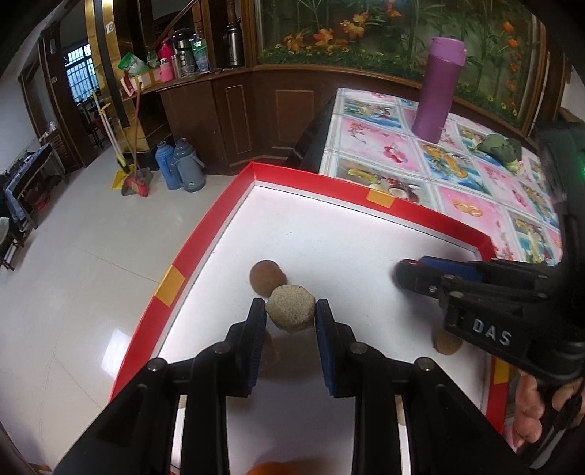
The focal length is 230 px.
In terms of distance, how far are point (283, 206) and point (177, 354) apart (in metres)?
0.151

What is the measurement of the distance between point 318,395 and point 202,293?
0.105 metres

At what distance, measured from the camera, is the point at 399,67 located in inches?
32.40

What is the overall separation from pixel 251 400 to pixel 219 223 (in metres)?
0.133

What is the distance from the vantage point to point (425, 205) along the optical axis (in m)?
0.230

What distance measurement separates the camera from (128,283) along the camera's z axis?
1004 mm

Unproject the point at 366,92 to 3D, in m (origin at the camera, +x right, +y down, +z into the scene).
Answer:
(0.192, -0.392, 0.450)

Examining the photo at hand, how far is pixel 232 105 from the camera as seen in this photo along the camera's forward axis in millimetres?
1111

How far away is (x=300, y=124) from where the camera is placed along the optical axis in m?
1.224

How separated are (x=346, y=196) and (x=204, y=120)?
1.330 m

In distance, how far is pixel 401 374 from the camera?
0.067 m

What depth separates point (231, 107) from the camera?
43.95 inches

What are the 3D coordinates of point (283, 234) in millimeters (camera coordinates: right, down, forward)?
(-5, -10, 185)

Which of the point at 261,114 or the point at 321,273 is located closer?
the point at 321,273

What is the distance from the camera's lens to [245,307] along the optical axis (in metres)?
0.148

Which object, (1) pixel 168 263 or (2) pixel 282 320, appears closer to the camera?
(2) pixel 282 320

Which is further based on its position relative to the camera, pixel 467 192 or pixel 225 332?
pixel 467 192

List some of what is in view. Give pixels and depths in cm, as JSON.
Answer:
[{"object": "red-rimmed tray", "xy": [175, 270], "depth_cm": 13.6}, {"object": "pale tan fruit", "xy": [290, 309], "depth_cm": 11.4}, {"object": "brown fruit", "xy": [265, 277], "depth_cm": 13.8}]
